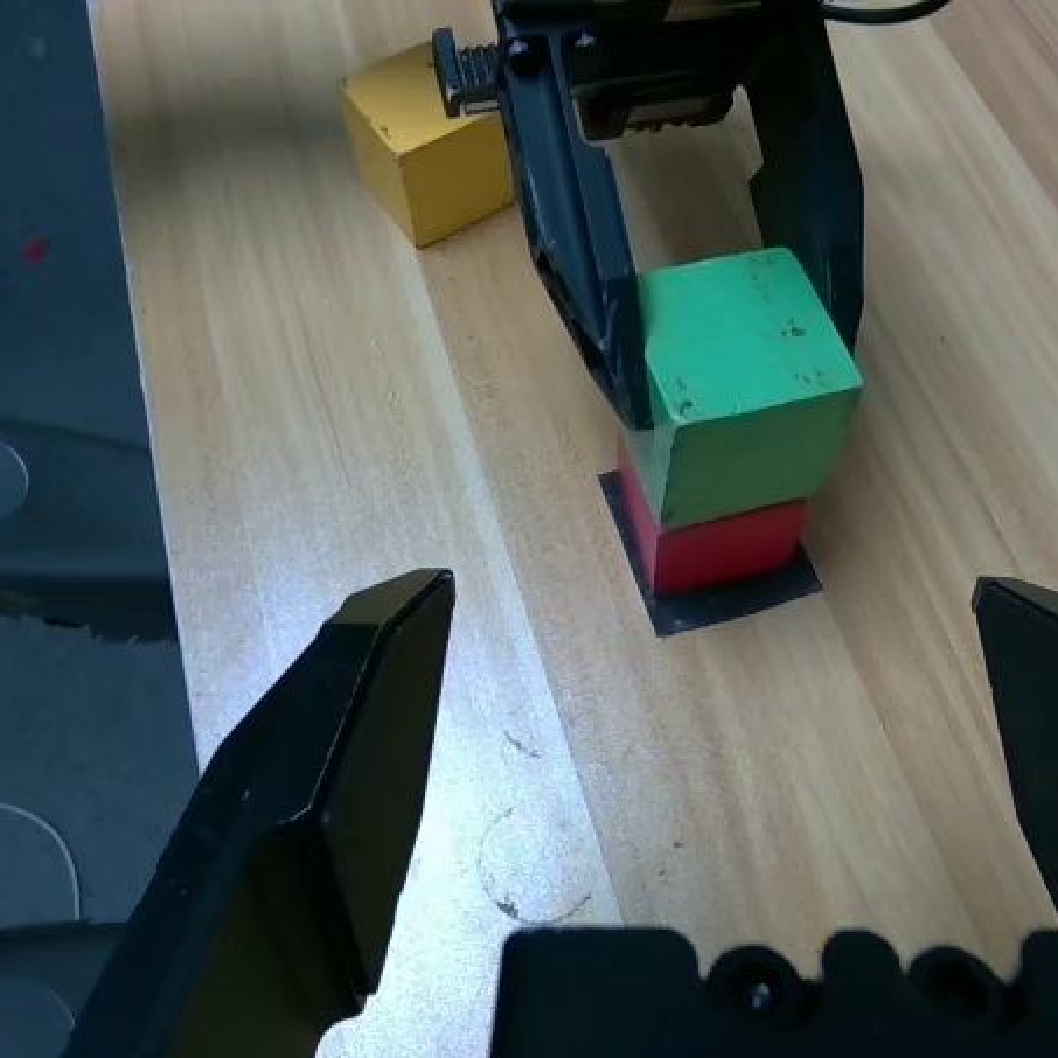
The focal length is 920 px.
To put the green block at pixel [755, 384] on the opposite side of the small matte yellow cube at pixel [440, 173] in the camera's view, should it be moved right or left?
left

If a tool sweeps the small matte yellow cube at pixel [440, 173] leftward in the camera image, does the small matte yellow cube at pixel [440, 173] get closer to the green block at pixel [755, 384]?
no

